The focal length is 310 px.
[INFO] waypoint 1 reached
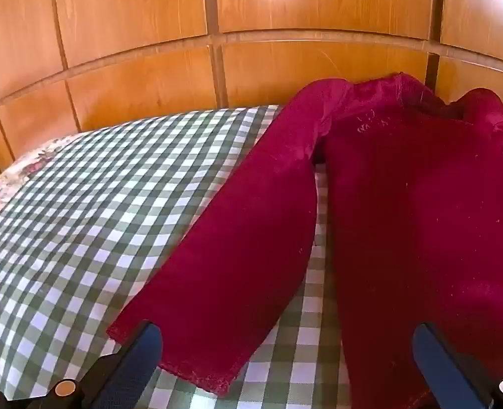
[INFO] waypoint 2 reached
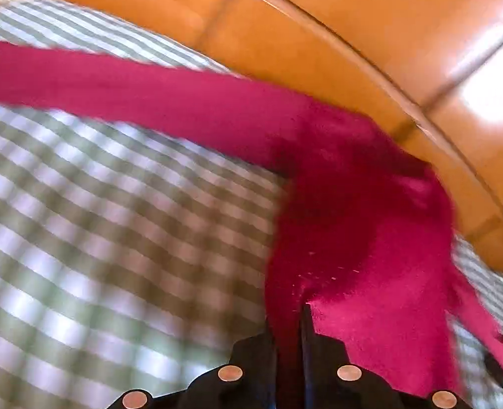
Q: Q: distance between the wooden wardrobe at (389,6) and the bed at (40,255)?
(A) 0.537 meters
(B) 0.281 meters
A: (A) 0.537 meters
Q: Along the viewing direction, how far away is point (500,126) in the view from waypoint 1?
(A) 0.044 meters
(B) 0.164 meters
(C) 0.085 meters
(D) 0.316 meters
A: (D) 0.316 meters
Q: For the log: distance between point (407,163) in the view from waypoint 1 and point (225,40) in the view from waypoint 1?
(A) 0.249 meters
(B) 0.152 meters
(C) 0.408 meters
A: (C) 0.408 meters
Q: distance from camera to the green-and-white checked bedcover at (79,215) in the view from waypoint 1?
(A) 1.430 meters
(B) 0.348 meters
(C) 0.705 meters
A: (B) 0.348 meters
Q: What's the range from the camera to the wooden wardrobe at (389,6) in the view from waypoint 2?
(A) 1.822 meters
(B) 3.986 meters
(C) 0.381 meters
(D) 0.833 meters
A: (C) 0.381 meters
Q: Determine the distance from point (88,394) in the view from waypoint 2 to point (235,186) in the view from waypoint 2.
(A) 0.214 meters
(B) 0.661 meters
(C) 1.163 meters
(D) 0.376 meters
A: (A) 0.214 meters
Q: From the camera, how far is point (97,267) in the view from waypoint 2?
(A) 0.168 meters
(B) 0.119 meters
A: (A) 0.168 meters
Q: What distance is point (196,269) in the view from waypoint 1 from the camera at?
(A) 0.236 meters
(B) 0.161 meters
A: (A) 0.236 meters
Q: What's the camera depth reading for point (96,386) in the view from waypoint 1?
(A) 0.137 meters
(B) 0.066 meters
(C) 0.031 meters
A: (B) 0.066 meters
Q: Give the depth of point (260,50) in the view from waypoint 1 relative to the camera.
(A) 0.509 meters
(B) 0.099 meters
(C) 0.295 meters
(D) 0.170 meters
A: (A) 0.509 meters
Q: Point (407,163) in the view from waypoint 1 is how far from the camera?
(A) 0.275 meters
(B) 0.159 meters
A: (A) 0.275 meters
